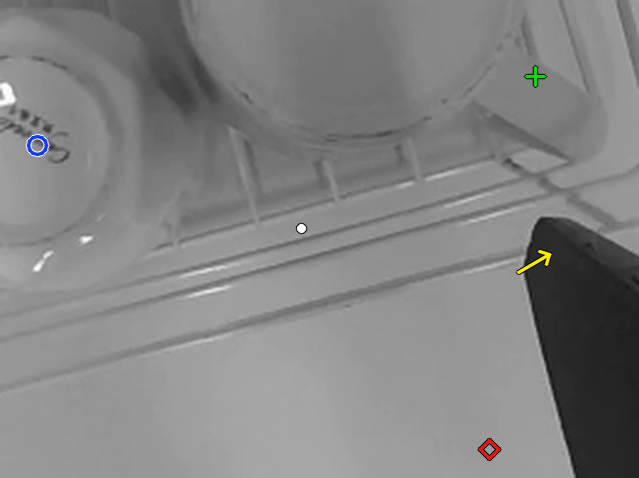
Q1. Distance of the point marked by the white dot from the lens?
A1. 353 mm

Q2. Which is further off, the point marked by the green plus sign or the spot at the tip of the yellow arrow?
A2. the point marked by the green plus sign

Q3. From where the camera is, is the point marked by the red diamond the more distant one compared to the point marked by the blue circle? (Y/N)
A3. Y

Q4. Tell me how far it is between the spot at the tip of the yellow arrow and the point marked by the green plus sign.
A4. 99 mm

